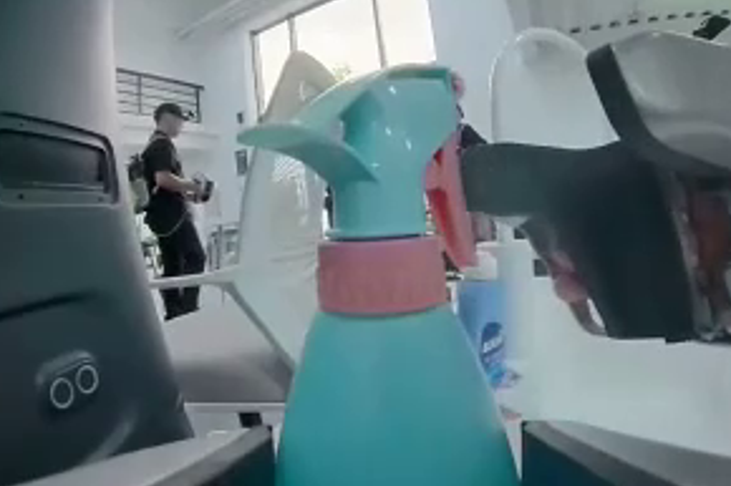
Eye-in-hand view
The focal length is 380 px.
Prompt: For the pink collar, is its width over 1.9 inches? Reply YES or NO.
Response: NO.

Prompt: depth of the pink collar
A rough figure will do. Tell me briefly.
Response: Seen from the camera, the pink collar lies at a depth of 4 inches.

